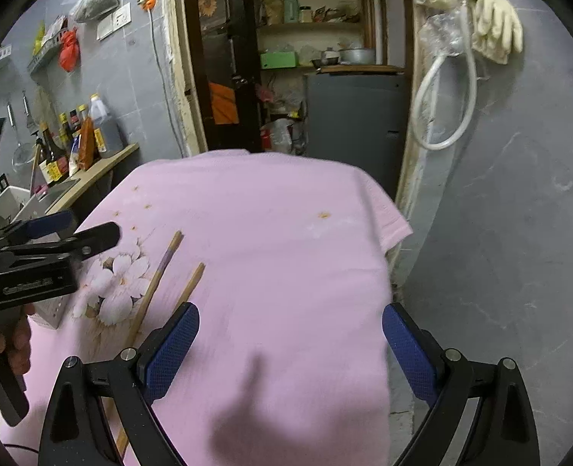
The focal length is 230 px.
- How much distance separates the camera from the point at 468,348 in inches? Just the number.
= 16.0
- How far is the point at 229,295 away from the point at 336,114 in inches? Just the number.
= 36.3
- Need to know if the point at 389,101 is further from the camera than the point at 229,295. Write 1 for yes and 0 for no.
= 1
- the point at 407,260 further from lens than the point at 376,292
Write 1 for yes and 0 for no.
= 1
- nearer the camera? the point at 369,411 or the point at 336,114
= point at 369,411
